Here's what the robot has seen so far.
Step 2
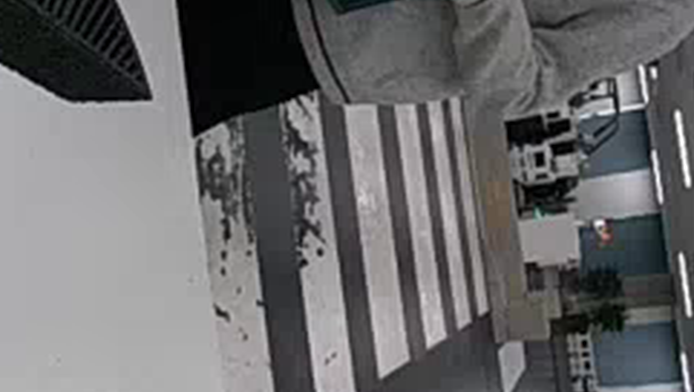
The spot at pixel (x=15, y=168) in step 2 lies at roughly 48 centimeters from the camera.
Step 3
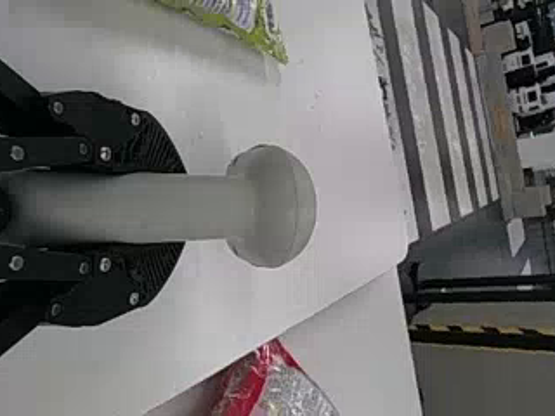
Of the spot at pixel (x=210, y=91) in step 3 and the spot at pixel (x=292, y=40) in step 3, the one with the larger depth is the spot at pixel (x=292, y=40) in step 3.
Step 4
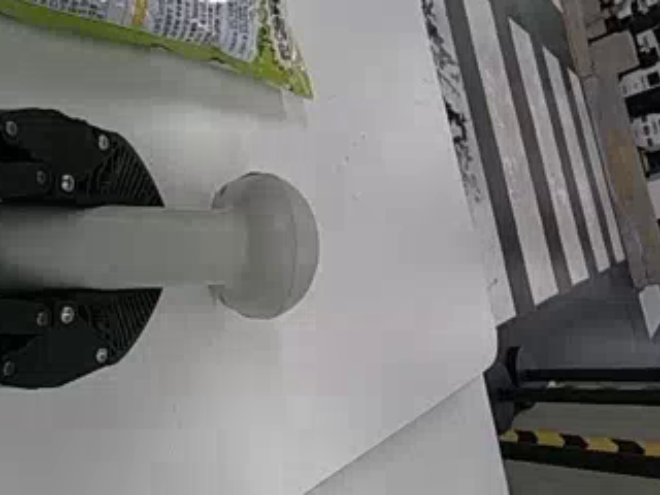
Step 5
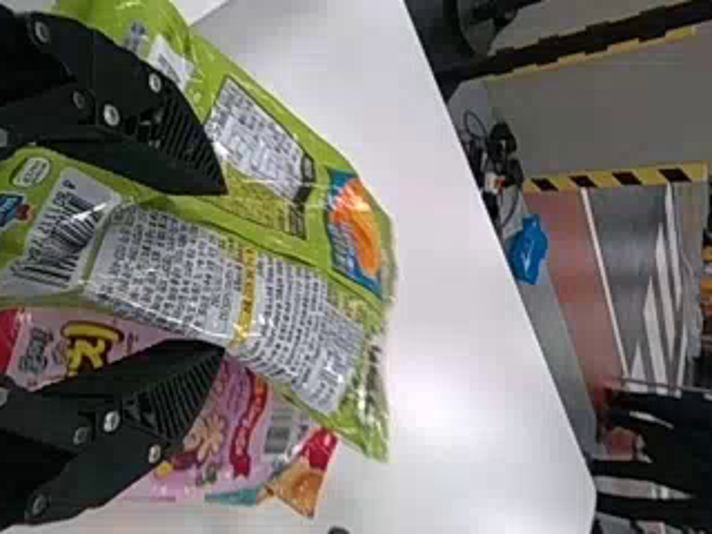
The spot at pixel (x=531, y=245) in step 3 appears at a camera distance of 785 centimeters.
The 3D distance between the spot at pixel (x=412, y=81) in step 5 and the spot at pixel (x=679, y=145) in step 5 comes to 189 centimeters.
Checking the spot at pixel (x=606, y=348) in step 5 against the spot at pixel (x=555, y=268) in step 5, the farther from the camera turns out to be the spot at pixel (x=606, y=348) in step 5.
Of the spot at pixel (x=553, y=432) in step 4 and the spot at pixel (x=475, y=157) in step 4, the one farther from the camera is the spot at pixel (x=475, y=157) in step 4.
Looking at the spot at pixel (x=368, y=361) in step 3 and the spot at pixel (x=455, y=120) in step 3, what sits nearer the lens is the spot at pixel (x=368, y=361) in step 3.
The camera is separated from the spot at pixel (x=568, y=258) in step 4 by 363 centimeters.
